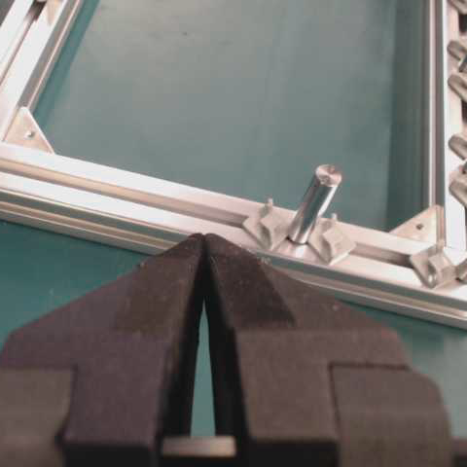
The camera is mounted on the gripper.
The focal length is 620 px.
the short metal post near column 327, row 177 depth - 27.7 cm
the short metal post near column 327, row 177 width - 1.2 cm
